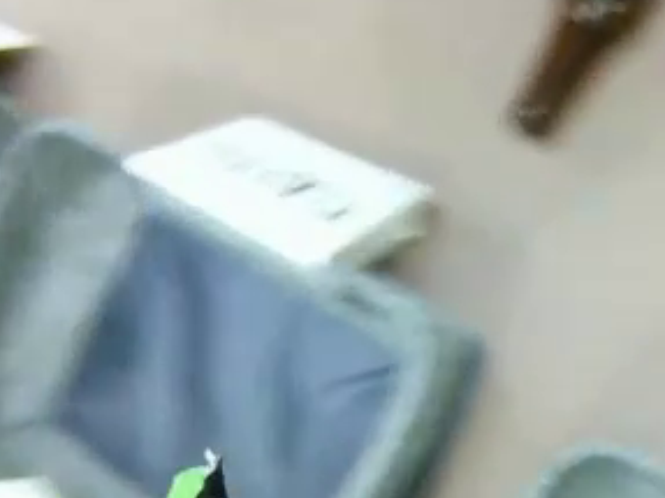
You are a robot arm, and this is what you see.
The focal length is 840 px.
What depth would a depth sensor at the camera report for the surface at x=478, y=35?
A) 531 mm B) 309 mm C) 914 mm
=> A)
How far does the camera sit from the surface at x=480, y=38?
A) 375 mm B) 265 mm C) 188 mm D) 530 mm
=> D)
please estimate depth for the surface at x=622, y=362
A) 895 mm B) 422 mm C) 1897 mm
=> B)
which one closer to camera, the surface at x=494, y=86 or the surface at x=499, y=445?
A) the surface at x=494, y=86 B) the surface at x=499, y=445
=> B)
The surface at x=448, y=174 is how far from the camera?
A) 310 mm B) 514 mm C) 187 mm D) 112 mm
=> B)
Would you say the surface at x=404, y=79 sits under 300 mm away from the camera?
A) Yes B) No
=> B)
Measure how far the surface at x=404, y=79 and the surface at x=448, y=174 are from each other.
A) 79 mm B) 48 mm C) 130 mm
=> A)
